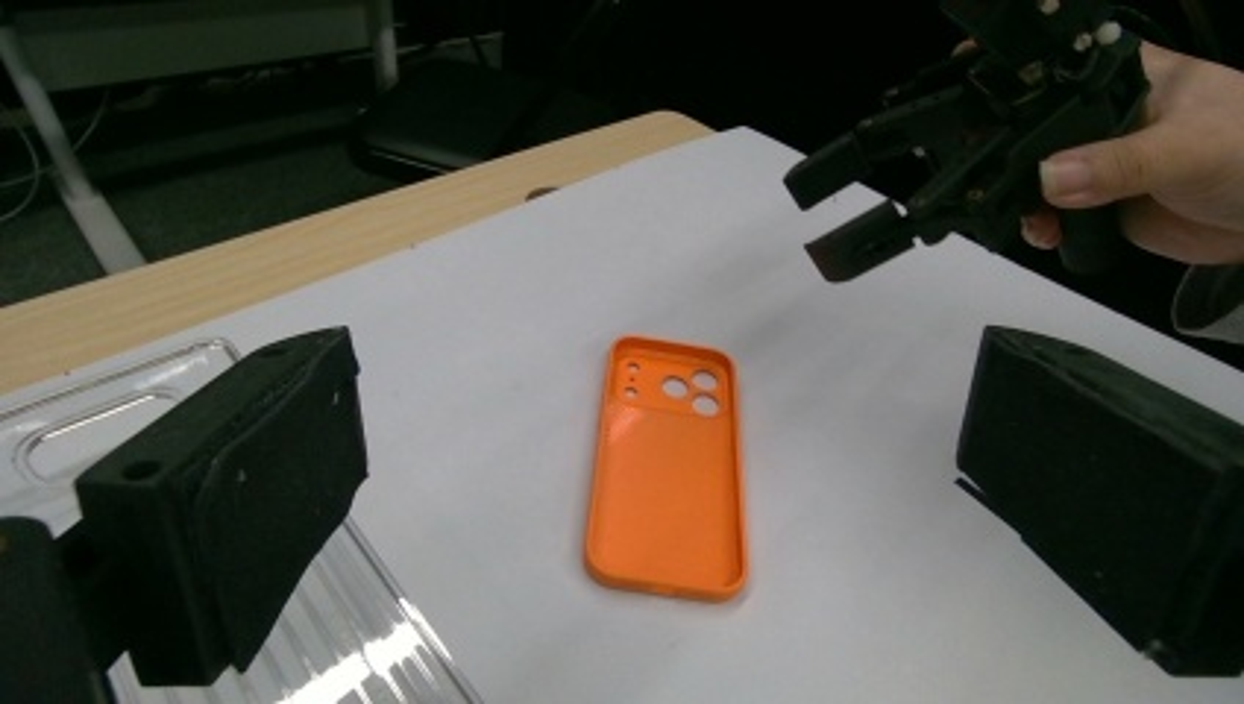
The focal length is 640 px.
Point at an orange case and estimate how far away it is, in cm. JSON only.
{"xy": [667, 529], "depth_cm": 30.6}
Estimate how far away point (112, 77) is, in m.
1.326
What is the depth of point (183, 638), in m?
0.060
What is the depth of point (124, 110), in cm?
169.9
